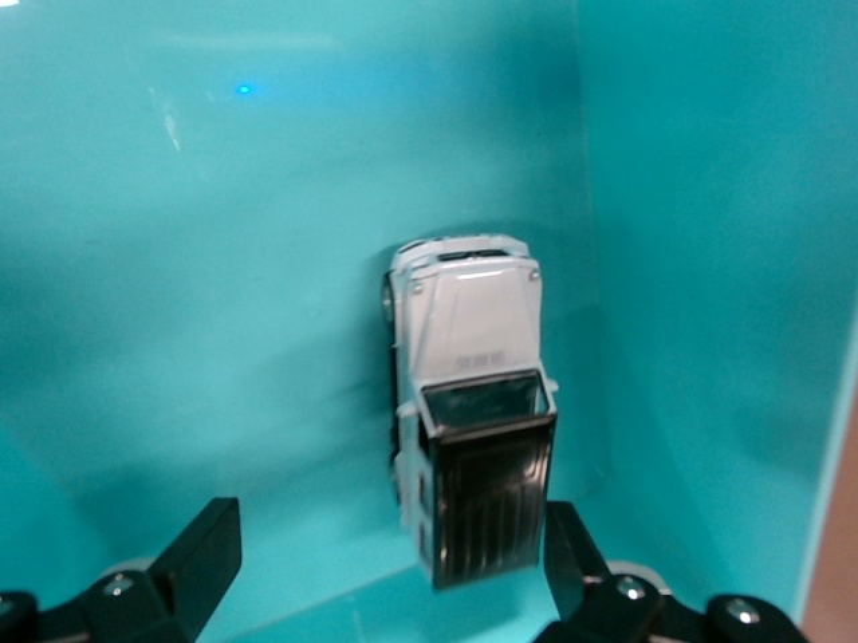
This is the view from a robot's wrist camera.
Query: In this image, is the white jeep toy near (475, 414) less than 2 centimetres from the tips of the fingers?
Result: No
